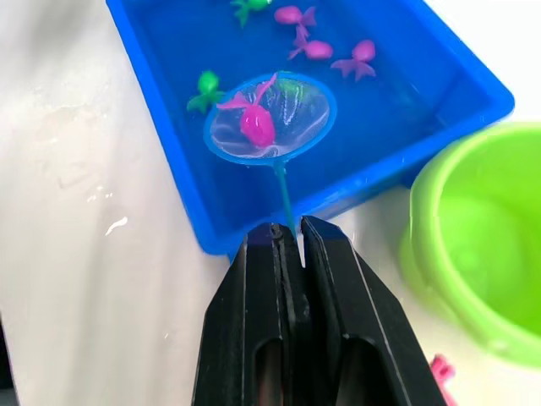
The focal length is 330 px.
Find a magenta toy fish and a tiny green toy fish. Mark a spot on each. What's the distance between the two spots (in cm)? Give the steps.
Magenta toy fish: pixel (363, 54), depth ≈ 26.0 cm
Tiny green toy fish: pixel (207, 85), depth ≈ 26.3 cm
Offset across the image ≈ 12.6 cm
Depth offset = 26.3 − 26.0 = 0.3 cm
Total distance = √(offset across the image² + depth offset²) = √(12.6² + 0.3²) = 12.6 cm
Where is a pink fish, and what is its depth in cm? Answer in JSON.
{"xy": [316, 50], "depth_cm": 26.8}
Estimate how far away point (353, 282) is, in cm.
6.5
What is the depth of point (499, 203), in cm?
21.1
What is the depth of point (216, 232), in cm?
18.0
